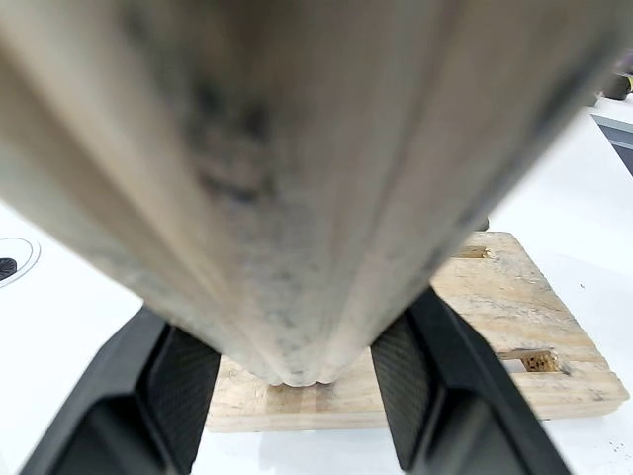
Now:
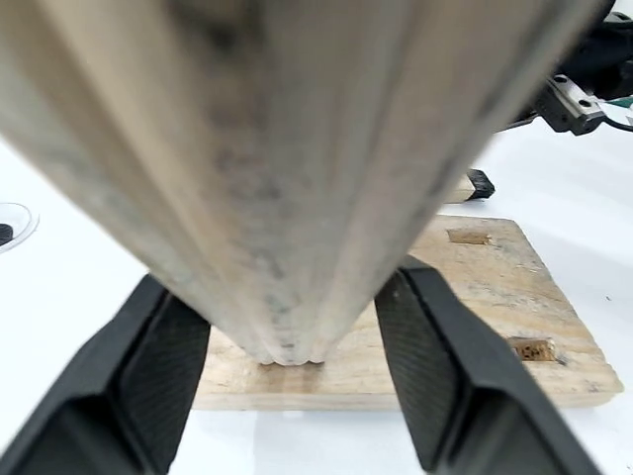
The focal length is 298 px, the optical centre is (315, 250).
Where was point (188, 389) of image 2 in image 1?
on the gripper
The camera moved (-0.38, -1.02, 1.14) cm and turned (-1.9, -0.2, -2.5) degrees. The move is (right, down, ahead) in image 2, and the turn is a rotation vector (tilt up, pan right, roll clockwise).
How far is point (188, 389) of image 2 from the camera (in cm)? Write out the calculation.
Same point in image 1: it moves with the camera, so can't triangulate
Depth by eye ≈ 7.3 cm
